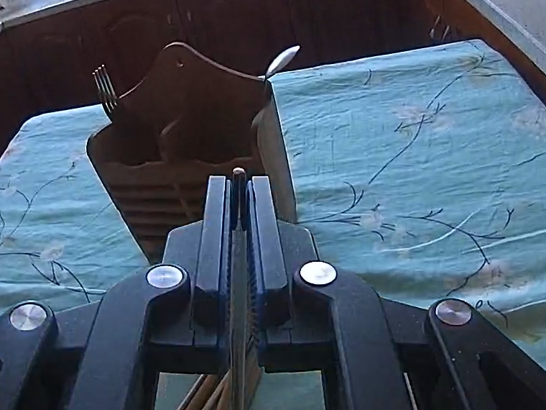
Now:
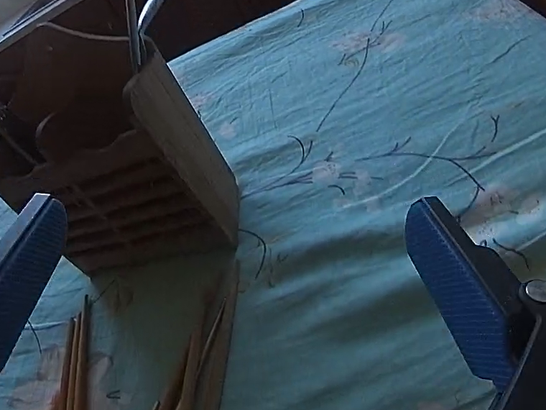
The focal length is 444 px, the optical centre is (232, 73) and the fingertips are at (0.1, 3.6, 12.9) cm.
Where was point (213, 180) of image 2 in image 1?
[286, 206]
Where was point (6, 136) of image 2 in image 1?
[117, 124]
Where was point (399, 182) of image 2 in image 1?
[427, 242]
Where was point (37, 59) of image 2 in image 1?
[165, 70]
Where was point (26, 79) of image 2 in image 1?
[148, 83]
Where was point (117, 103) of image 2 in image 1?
[232, 127]
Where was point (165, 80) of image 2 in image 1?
[273, 118]
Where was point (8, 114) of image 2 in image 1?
[119, 105]
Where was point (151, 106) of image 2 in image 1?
[265, 138]
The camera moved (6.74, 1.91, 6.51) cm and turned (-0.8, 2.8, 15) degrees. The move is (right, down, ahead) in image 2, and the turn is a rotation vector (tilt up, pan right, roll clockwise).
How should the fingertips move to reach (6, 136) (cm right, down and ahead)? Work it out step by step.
In image 1: (117, 124)
Lens distortion: too large to triangulate
Estimated depth ~ 30.1 cm
Right of the camera ~ -17.0 cm
Down from the camera ~ 4.7 cm
Offset = (right, down, depth) - fingertips = (-17.0, 4.7, 30.1) - (0.1, 3.6, 12.9) = (-17.1, 1.1, 17.2) cm
If I closed now, would that point be between the fingertips? no
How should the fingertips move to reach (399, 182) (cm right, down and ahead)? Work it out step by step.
In image 1: (427, 242)
Lens distortion: too large to triangulate
Estimated depth ~ 27.0 cm
Right of the camera ~ 11.0 cm
Down from the camera ~ 7.1 cm
Offset = (right, down, depth) - fingertips = (11.0, 7.1, 27.0) - (0.1, 3.6, 12.9) = (10.9, 3.5, 14.1) cm
If I closed now, would that point be between the fingertips? no
